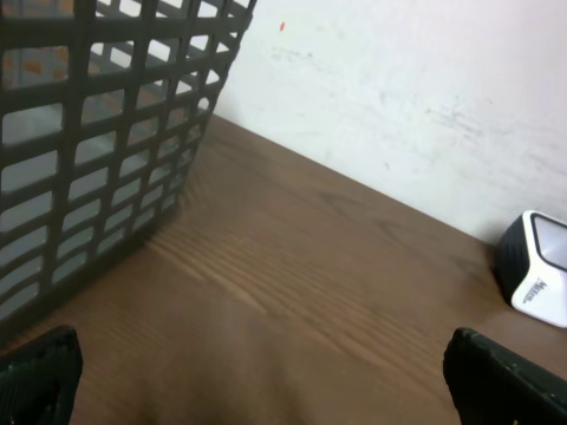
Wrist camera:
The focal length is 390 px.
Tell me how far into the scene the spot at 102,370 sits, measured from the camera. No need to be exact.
about 24 centimeters
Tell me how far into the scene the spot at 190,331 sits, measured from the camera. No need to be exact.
about 29 centimeters
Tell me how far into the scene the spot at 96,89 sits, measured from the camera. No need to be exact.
about 16 centimeters
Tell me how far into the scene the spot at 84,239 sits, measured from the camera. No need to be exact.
about 23 centimeters
